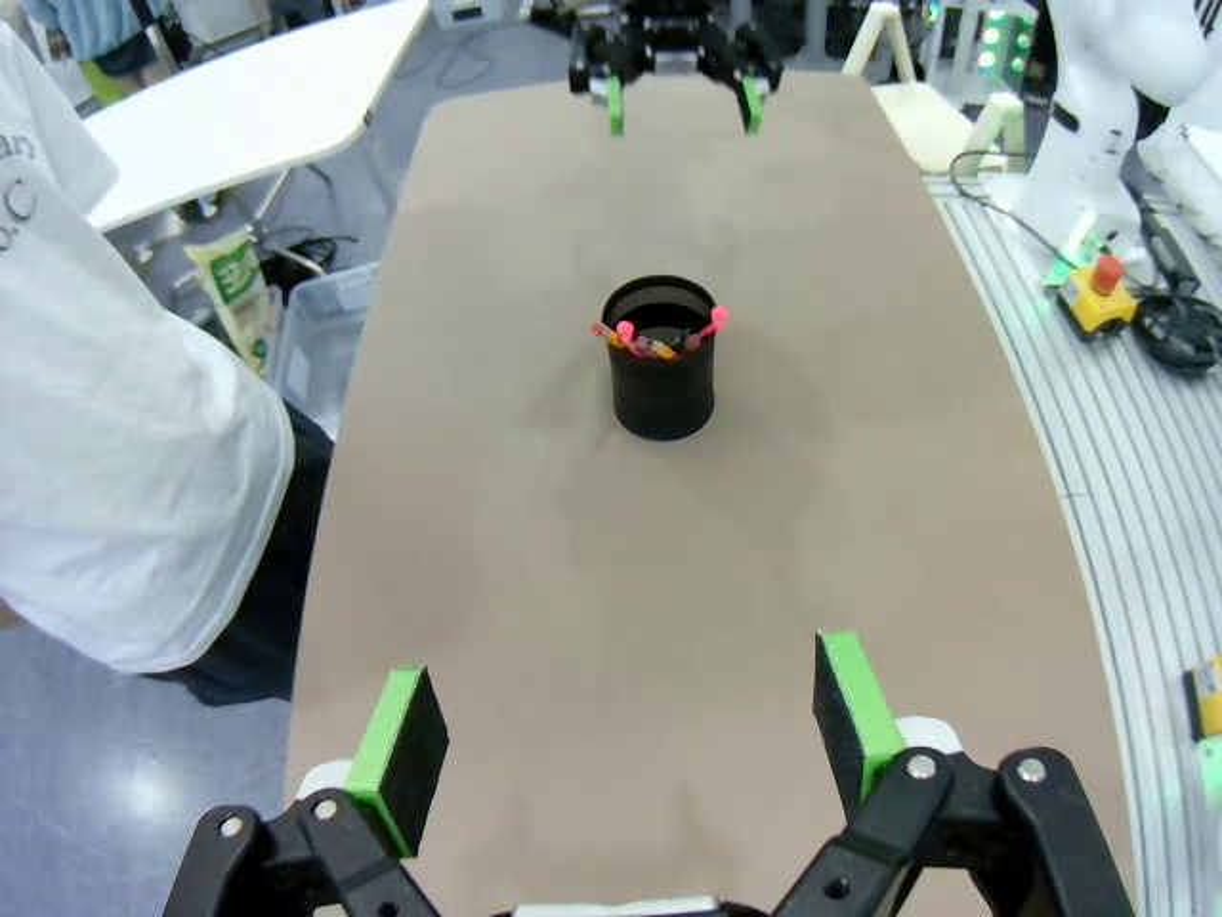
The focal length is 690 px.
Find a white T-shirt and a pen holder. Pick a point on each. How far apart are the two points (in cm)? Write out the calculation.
White T-shirt: at (146, 447), depth ≈ 49.6 cm
Pen holder: at (663, 396), depth ≈ 49.0 cm
Difference in the image plane ≈ 43.7 cm
Depth difference = 49.6 - 49.0 = 0.6 cm
Distance = sqrt(difference in the image plane^2 + depth difference^2) = sqrt(43.7^2 + 0.6^2) = 43.7 cm
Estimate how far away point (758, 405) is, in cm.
54.9
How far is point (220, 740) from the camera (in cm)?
135.2
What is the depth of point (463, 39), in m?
2.97
